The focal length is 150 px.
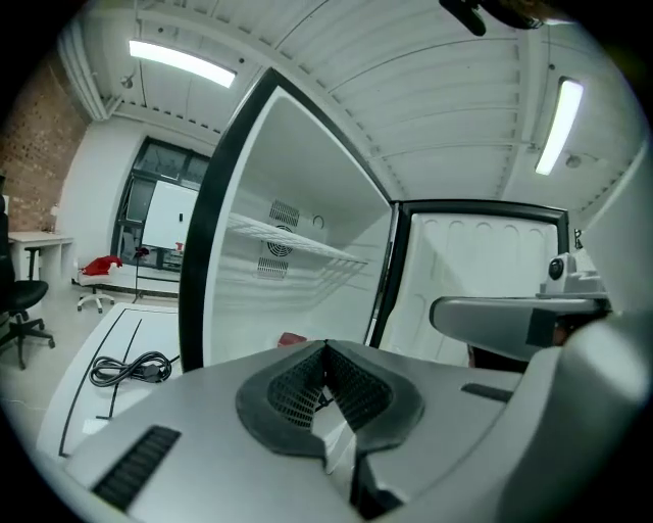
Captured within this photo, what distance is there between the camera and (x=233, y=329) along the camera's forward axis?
32.3cm

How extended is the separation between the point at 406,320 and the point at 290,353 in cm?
33.2

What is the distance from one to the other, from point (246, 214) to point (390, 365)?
363mm

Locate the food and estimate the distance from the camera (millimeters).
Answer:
(293, 338), 353 millimeters

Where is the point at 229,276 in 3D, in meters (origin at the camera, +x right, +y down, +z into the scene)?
(-0.212, 0.033, 0.308)

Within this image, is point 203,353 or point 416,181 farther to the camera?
point 416,181

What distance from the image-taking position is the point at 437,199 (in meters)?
0.309

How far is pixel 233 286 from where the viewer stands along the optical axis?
0.318m

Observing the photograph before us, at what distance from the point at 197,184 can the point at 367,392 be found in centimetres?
333.7

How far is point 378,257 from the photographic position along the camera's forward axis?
1.317 feet

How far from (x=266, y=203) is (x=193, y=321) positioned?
1.021ft

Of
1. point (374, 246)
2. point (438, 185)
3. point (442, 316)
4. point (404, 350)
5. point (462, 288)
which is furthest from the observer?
point (438, 185)

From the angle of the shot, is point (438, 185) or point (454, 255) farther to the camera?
point (438, 185)

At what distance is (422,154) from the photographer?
173.1 cm

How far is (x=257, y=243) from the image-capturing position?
34.8cm

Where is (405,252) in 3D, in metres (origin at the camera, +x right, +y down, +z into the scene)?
(0.196, -0.021, 0.355)

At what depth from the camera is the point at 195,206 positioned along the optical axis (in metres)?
0.099

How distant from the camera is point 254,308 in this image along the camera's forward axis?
0.365 metres
